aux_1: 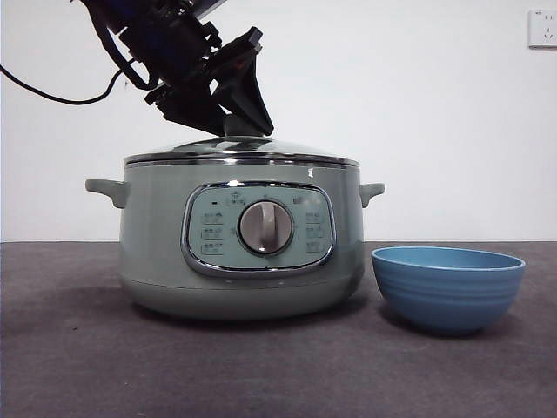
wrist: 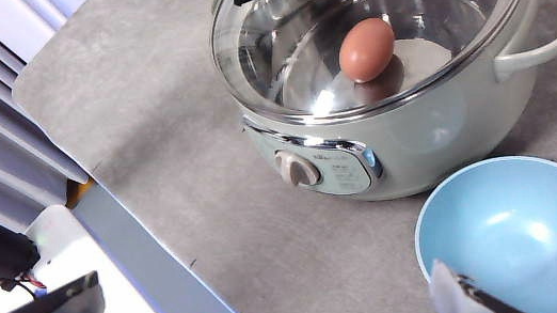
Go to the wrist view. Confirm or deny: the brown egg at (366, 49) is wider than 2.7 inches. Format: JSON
{"estimate": false}

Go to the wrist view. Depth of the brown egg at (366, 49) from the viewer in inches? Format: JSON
{"estimate_in": 15.7}

